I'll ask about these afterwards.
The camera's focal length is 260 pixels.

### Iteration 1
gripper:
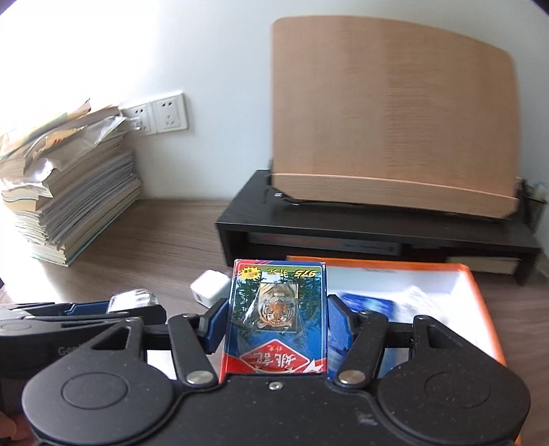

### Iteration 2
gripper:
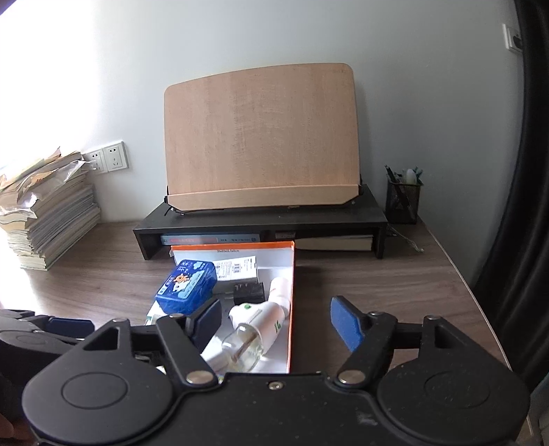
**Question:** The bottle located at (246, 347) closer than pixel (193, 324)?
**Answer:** No.

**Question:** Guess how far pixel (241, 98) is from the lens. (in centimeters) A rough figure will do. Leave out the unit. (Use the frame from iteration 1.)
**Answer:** 46

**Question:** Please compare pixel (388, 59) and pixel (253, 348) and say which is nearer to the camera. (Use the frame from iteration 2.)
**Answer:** pixel (253, 348)

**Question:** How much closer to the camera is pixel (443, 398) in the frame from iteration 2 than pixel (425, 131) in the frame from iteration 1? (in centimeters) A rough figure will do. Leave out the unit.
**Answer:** 26

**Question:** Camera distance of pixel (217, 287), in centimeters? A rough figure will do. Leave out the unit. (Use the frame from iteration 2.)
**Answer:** 39

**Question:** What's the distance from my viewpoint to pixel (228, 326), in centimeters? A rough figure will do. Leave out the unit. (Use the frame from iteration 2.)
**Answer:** 33

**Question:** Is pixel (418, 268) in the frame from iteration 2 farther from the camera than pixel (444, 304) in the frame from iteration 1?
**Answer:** Yes.

